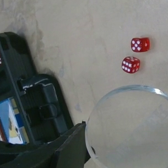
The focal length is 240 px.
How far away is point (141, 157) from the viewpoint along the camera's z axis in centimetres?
13.8

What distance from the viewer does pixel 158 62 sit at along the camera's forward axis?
288 mm

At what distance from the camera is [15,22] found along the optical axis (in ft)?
1.714

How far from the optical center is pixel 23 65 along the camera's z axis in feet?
1.609

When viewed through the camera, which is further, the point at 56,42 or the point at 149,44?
the point at 56,42

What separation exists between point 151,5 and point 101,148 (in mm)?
199

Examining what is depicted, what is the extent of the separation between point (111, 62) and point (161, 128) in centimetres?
22.1

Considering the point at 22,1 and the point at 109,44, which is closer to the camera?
the point at 109,44

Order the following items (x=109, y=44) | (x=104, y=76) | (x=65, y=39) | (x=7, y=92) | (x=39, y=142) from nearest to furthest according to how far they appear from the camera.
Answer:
(x=109, y=44) < (x=104, y=76) < (x=65, y=39) < (x=39, y=142) < (x=7, y=92)

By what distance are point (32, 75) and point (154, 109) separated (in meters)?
0.387

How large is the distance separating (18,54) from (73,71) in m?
0.128

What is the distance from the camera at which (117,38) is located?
32.9cm

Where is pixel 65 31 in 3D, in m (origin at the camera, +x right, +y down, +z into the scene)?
(-0.029, -0.088, 0.410)

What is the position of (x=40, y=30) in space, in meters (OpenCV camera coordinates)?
(-0.076, -0.099, 0.463)

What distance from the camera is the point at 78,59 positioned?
1.324ft

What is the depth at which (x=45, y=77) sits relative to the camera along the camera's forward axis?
457mm

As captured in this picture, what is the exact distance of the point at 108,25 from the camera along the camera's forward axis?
1.102 ft

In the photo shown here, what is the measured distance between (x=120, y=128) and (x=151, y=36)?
0.178 metres

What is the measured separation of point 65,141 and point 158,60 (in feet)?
0.685

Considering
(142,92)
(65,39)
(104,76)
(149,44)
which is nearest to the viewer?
(142,92)

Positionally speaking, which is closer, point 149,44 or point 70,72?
point 149,44

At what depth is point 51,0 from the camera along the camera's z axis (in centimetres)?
41.9

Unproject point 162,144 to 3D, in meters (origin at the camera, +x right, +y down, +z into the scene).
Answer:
(0.046, 0.036, 0.136)
